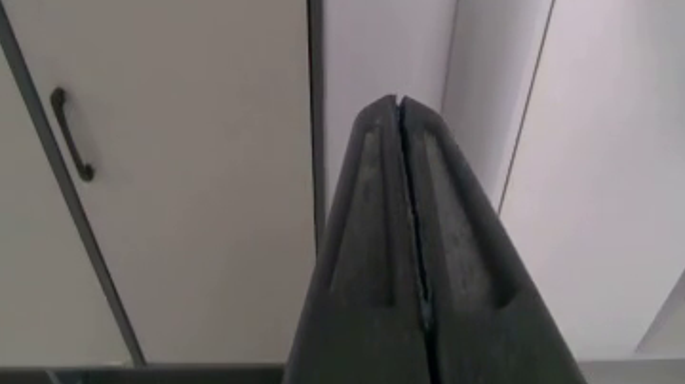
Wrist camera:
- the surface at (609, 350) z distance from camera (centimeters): 81
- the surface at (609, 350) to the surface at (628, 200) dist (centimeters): 30
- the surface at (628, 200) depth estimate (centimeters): 59
